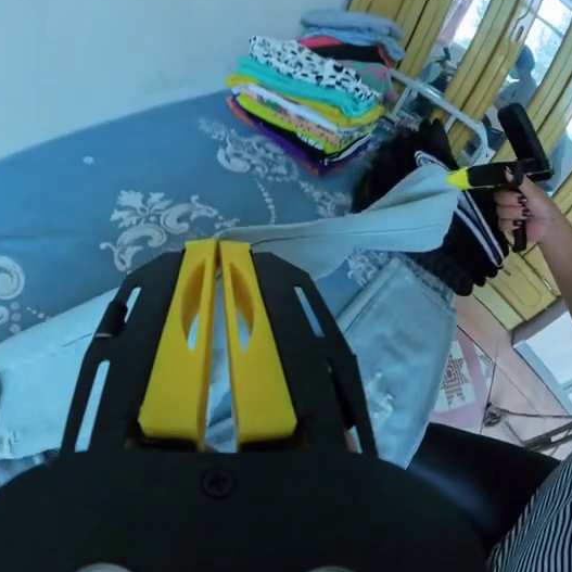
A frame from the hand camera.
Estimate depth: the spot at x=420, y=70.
Approx. 137 cm

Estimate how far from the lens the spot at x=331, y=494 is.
Approx. 5 cm

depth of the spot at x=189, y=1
Approx. 65 cm

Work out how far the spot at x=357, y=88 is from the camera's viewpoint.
Approx. 74 cm

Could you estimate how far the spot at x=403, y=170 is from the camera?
Approx. 77 cm

